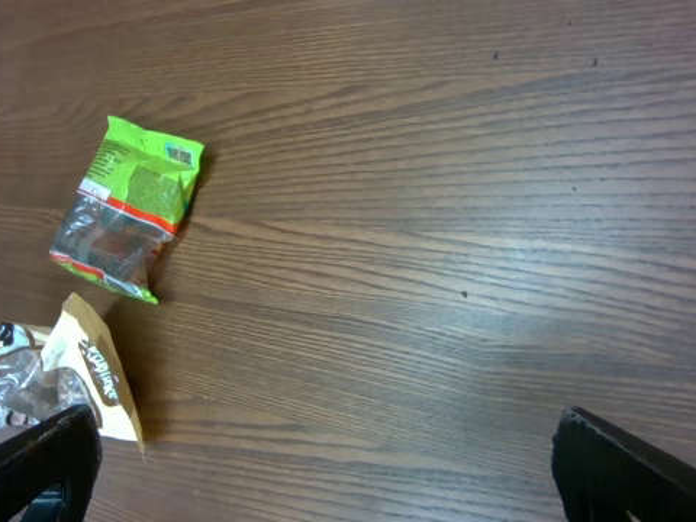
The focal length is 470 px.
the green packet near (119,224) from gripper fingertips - 0.40 m
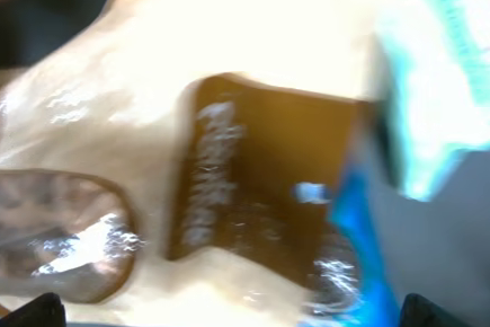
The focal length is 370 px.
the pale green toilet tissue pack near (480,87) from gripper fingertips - 0.14 m
